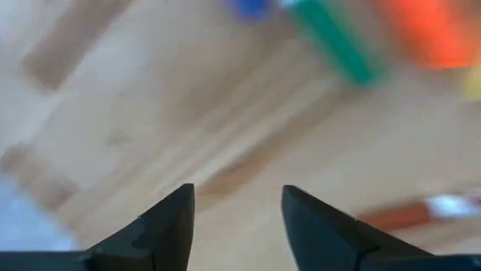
Question: As viewed from the wrist camera, by how much is the orange marker at (426,20) above or below the gripper's line? Report lengths in centimeters.
Answer: 6.8 cm up.

Question: Is the orange marker at (426,20) on the gripper's right or left side?
Answer: Right.

Question: The orange marker at (426,20): how far in front of the fingers, along the direction the hand points? Report lengths in centimeters.
Answer: 1.8 cm.

